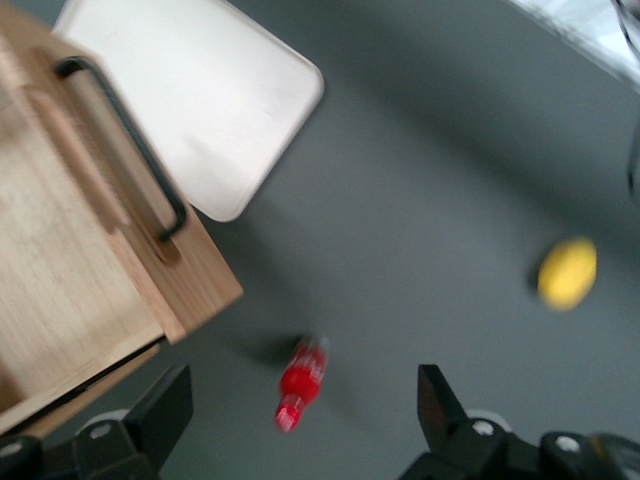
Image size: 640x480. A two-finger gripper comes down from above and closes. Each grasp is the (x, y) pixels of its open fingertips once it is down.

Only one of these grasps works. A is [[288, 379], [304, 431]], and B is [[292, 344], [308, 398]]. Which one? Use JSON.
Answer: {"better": "A", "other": "finger_hits_object"}

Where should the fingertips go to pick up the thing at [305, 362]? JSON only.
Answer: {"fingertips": [[272, 420], [320, 407]]}

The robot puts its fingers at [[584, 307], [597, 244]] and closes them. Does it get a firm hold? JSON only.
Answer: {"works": false, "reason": "slips"}

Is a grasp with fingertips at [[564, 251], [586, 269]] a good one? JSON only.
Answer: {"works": false, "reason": "too_narrow"}

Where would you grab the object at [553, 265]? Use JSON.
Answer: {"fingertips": [[532, 275], [598, 268]]}

